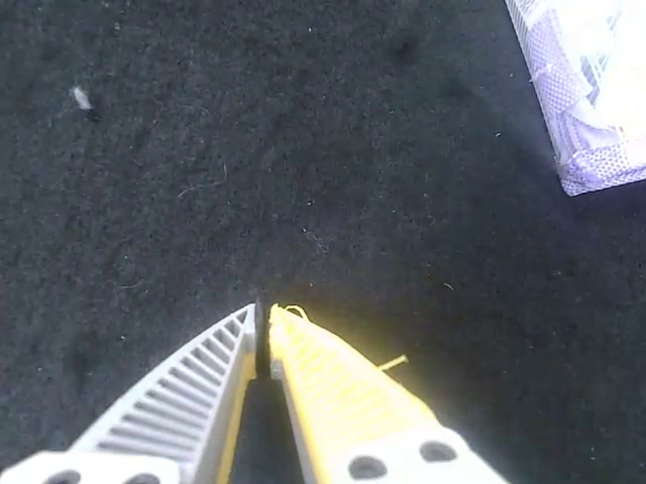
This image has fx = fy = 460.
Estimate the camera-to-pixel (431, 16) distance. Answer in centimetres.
17
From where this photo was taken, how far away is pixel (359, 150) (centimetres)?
16
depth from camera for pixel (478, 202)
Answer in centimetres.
16
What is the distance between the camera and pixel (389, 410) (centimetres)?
9
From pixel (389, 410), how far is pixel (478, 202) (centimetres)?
9
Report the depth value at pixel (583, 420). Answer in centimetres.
15
